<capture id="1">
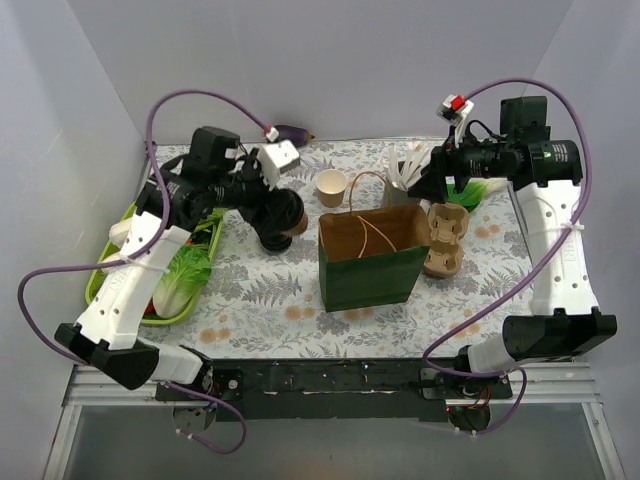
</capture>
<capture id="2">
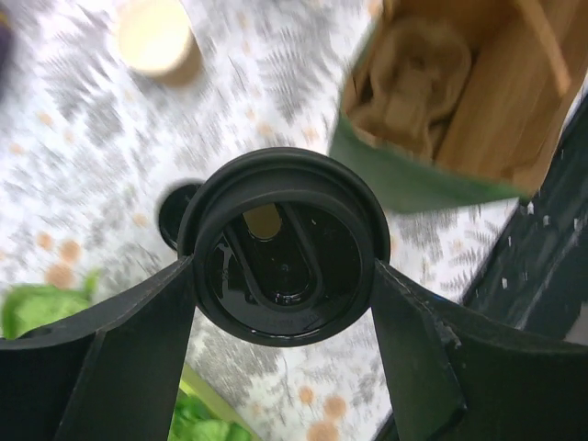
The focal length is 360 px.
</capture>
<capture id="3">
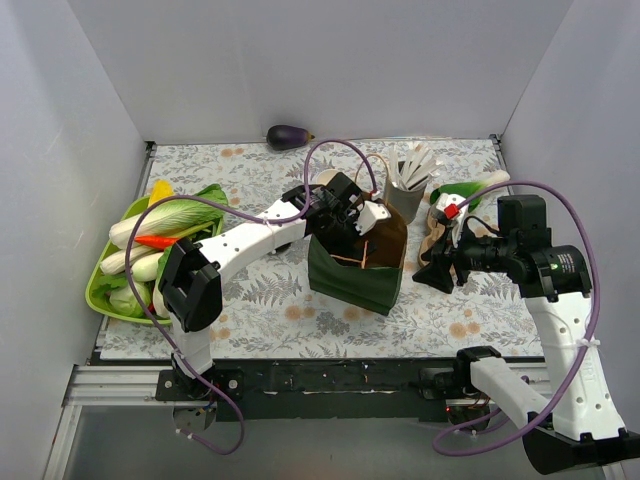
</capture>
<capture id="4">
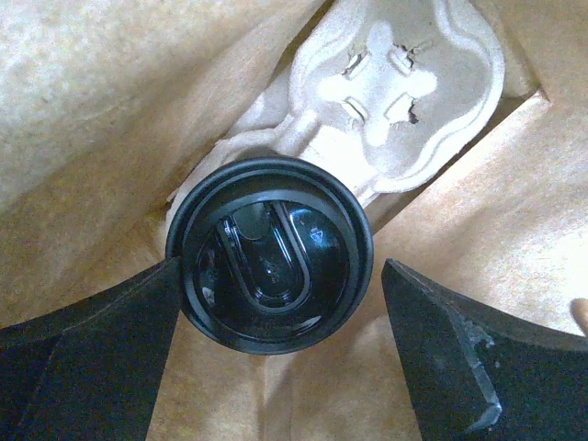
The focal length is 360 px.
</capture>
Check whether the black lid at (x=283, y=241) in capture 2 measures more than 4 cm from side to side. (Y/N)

Y

